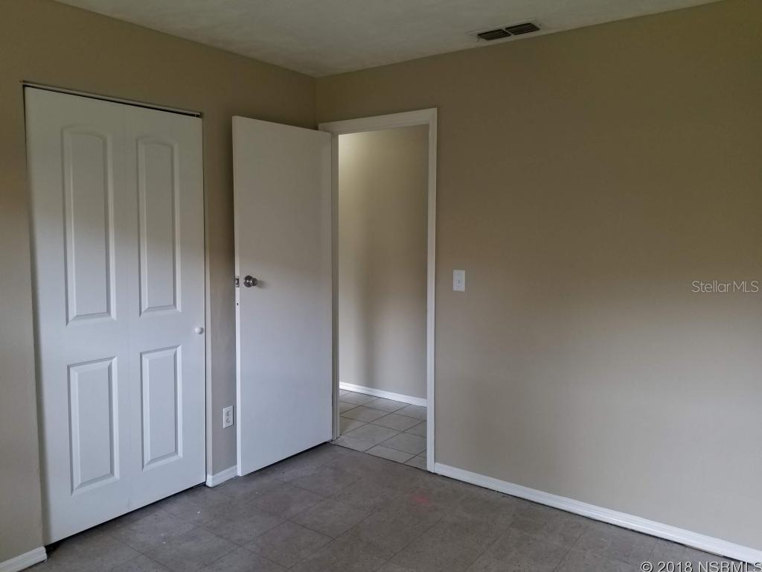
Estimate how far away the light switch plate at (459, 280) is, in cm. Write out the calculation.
Edges: (460, 269), (459, 292)
True size ≈ 12.7 cm
Apparent size = sqrt((460 - 459)^2 + (292 - 269)^2) = 23 px
Focal length ≈ 570 px
Depth = focal length * true size / apparent size = 570 * 12.7 / 23 = 314.7 cm
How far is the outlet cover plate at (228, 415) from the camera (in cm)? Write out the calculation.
Edges: (228, 406), (228, 427)
True size ≈ 12.1 cm
Apparent size = 427 - 406 = 21 px
Depth = focal length * true size / apparent size = 570 * 12.1 / 21 = 328.4 cm
